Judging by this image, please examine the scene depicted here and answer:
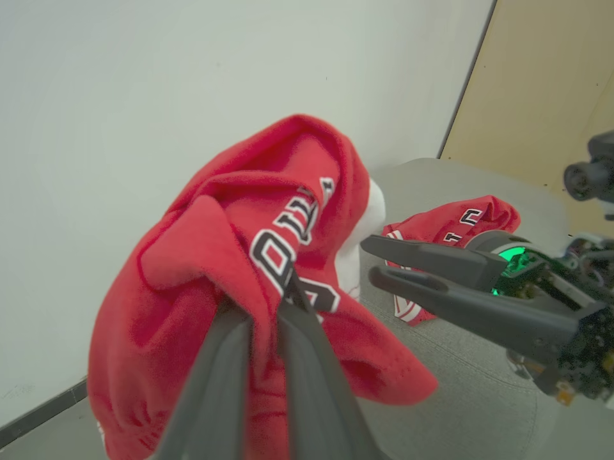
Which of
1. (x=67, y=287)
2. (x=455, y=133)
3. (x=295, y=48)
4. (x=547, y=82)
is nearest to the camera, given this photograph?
(x=67, y=287)

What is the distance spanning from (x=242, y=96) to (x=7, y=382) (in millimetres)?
600

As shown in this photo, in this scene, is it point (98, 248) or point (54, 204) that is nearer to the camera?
point (54, 204)

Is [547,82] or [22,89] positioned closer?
[22,89]

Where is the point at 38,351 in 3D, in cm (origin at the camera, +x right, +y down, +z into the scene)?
(-41.9, 19.2, 43.5)

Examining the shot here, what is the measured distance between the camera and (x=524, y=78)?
1321mm

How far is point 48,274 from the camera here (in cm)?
40.0

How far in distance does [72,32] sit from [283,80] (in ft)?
1.234

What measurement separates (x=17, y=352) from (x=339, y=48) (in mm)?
829

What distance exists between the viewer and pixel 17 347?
1.328ft

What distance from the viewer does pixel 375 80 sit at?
0.866 m

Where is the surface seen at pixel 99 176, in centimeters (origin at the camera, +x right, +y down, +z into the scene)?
(-29.0, -7.5, 40.2)

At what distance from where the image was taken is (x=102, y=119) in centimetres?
37.3

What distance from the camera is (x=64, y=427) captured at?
49.1 centimetres

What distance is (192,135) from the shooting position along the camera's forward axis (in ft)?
1.631

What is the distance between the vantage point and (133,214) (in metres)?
0.473

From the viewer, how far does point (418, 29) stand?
93.4 centimetres

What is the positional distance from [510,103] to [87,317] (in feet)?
5.498

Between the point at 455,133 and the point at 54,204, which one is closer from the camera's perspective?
the point at 54,204

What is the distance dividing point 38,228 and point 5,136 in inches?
4.92

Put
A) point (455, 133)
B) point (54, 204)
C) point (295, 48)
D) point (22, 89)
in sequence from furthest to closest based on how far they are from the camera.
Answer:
point (455, 133) > point (295, 48) > point (54, 204) > point (22, 89)

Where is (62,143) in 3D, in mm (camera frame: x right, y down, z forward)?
(-303, -108, 347)

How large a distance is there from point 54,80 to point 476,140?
5.268ft
